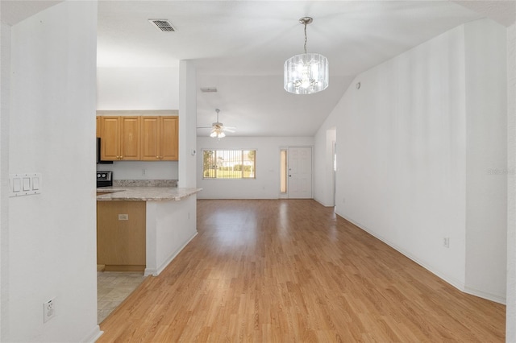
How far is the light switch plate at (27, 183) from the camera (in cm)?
123.1
